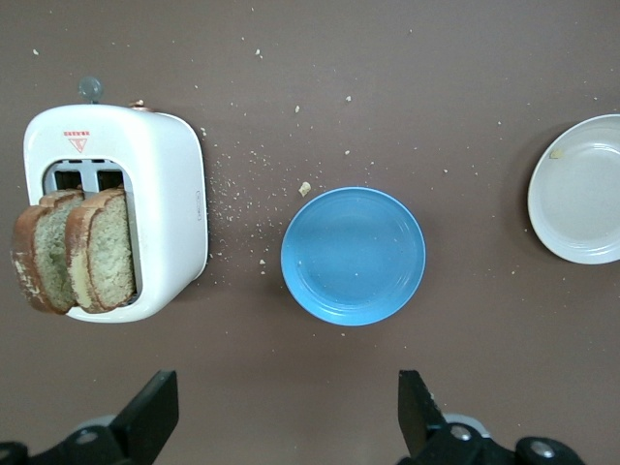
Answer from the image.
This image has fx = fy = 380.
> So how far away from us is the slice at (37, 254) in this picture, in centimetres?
~31.0 cm
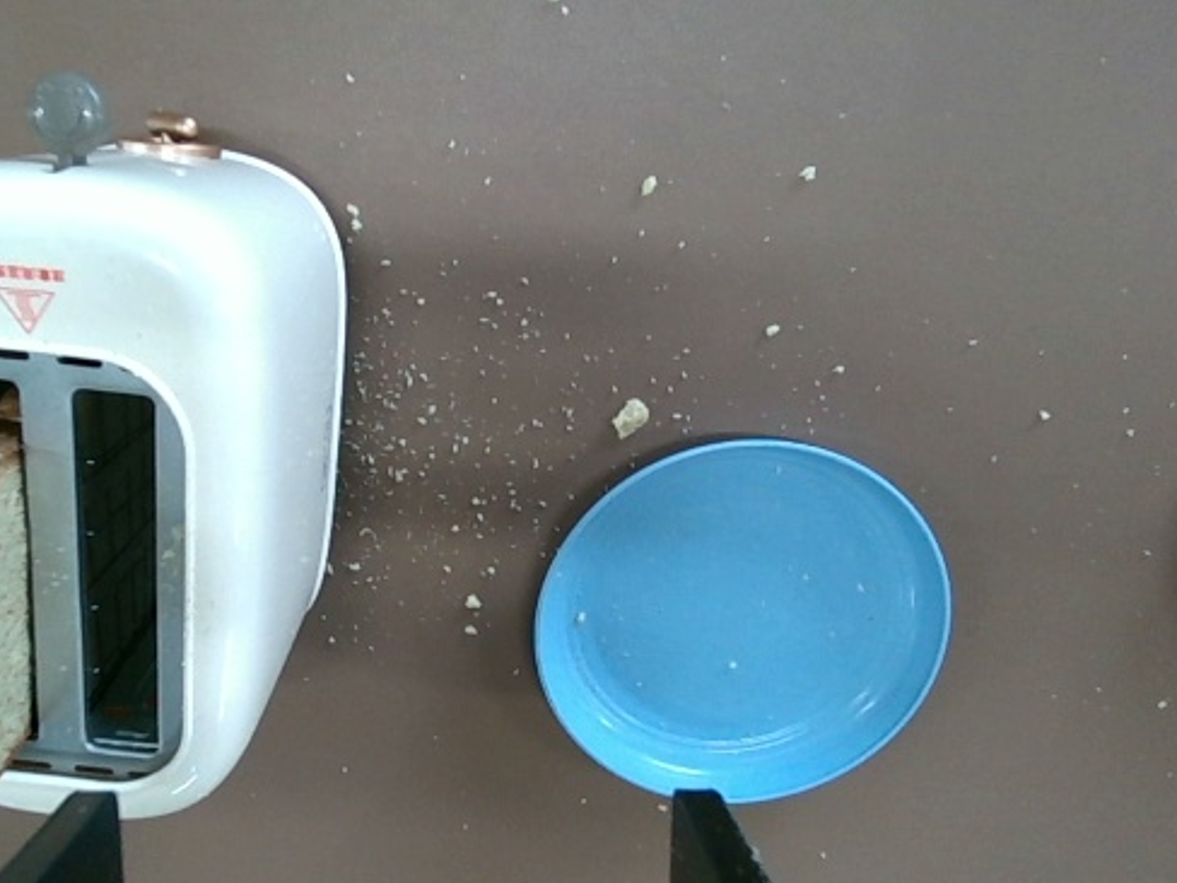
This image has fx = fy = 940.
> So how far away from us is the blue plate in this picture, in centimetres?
~46.7 cm
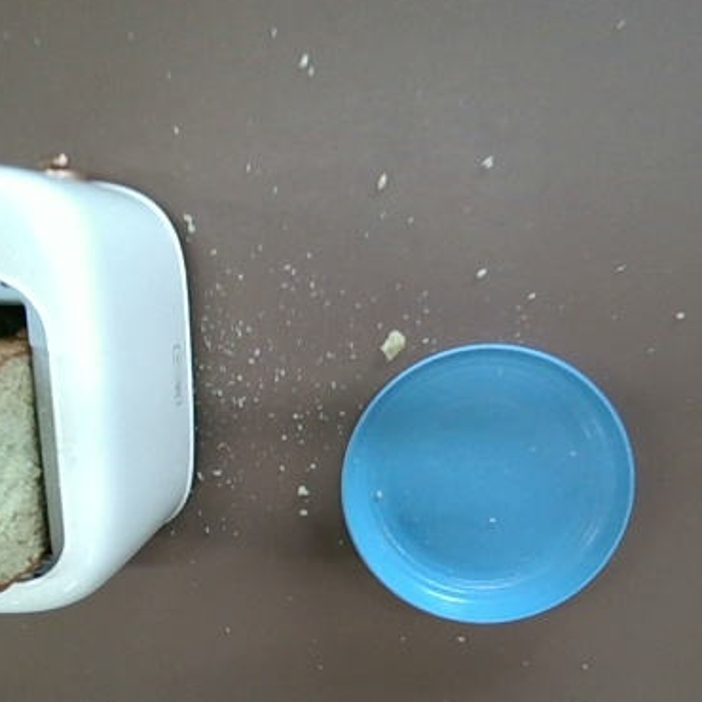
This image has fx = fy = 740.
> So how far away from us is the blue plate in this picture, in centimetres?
~51.6 cm
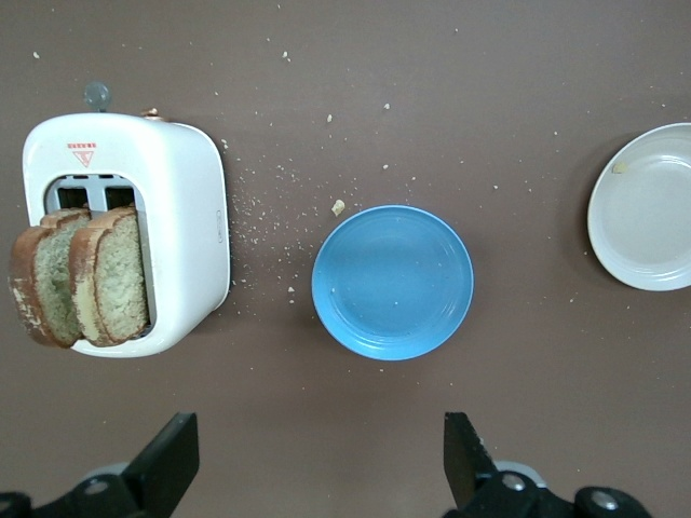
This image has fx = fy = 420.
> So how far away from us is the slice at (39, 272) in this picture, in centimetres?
~30.9 cm
